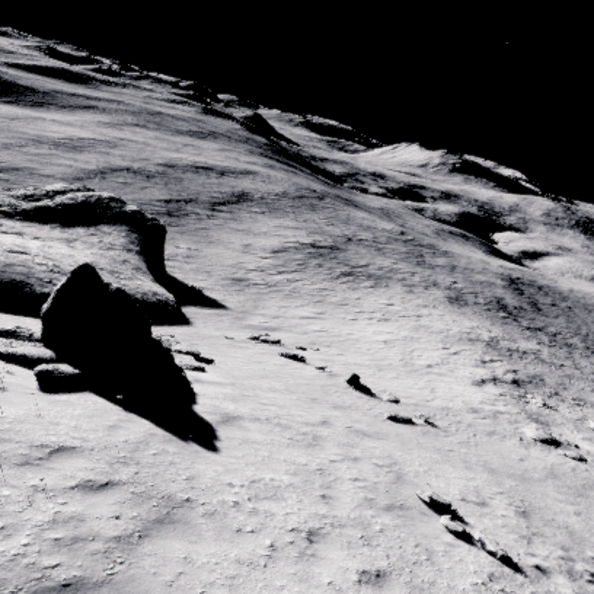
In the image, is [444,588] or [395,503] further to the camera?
[395,503]

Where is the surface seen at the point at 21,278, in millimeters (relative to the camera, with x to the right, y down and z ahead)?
(-12717, -846, 21847)

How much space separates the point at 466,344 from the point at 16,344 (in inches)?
1203

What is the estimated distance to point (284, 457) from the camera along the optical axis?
9752 mm

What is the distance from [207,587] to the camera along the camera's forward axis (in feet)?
17.7

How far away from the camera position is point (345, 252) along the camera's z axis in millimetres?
59689

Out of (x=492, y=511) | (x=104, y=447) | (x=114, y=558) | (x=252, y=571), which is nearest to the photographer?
(x=114, y=558)

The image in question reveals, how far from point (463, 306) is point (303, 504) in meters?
45.3

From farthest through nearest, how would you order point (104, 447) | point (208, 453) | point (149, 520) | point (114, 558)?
point (208, 453) > point (104, 447) > point (149, 520) > point (114, 558)

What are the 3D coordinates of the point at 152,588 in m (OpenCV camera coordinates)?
(-1.57, 3.18, 5.15)

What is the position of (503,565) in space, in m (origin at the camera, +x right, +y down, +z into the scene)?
(3.63, 4.71, 8.13)

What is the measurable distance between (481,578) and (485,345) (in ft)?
100

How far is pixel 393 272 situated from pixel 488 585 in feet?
164

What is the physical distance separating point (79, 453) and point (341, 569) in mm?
4354

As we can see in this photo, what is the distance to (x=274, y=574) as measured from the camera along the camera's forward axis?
6.00m

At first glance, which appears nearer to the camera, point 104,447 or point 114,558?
point 114,558

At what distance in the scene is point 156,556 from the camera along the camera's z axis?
5.65 m

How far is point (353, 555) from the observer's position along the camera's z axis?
22.9 feet

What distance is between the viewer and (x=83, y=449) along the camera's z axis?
7.60 m

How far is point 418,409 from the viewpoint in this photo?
17.6 m

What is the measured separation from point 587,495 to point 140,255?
29.4m

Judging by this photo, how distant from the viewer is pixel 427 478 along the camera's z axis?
440 inches

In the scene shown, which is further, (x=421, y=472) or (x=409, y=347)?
(x=409, y=347)
